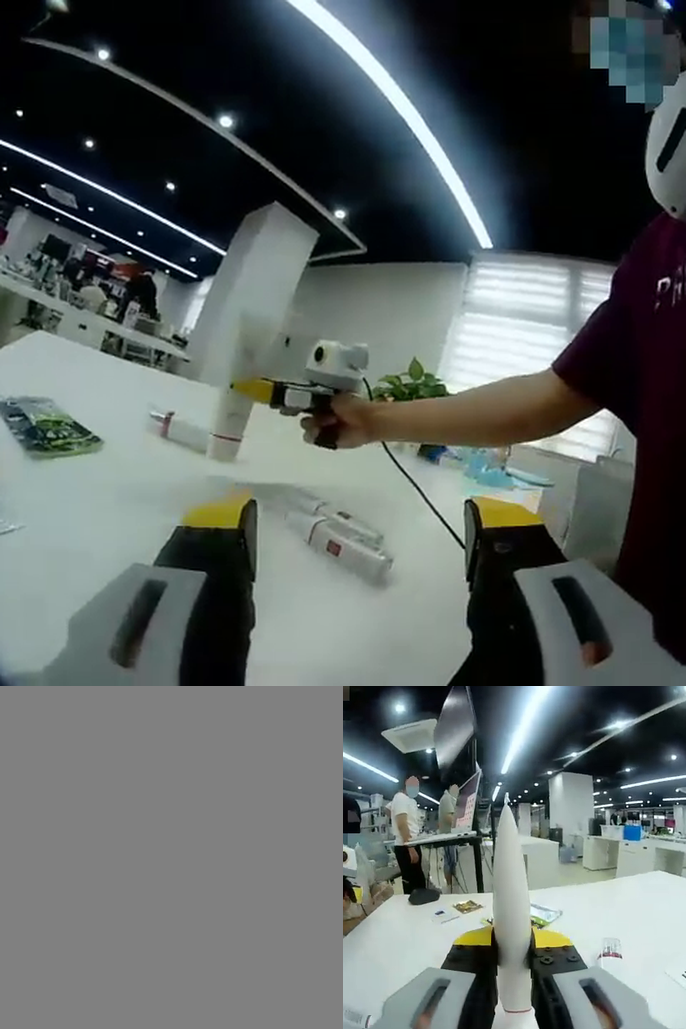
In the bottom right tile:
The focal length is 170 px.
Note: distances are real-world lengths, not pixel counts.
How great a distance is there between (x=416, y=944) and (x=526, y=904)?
0.28m

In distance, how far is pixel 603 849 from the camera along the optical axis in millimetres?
3186

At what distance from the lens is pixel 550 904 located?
434 mm

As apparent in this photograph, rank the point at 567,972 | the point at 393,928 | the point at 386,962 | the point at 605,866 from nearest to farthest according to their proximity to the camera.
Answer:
the point at 567,972 → the point at 386,962 → the point at 393,928 → the point at 605,866

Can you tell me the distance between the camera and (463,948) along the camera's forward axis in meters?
0.08

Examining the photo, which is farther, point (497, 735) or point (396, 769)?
point (396, 769)

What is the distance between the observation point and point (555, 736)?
2730 millimetres

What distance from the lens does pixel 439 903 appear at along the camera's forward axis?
44.0cm

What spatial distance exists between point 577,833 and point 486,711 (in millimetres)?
3313

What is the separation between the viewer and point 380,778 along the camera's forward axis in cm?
341.3

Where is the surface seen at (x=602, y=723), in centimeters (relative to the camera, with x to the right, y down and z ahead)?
(151.2, -227.5, 198.8)

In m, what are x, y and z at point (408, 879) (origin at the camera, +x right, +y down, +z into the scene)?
(-1.065, 0.227, 1.492)

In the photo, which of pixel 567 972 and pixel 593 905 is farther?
pixel 593 905

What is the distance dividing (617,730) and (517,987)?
340.4 cm

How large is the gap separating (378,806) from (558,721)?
5339 mm

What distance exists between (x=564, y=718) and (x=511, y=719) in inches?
34.50

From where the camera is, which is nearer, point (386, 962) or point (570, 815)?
point (386, 962)

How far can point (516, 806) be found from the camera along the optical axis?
16.760ft

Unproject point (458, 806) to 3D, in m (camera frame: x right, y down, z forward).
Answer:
(-0.283, -0.253, 0.808)

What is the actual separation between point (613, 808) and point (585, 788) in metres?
1.40

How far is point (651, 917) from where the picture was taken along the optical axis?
0.956 ft

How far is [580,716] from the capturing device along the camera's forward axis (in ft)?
6.46

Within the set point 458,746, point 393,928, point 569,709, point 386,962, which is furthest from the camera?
point 569,709
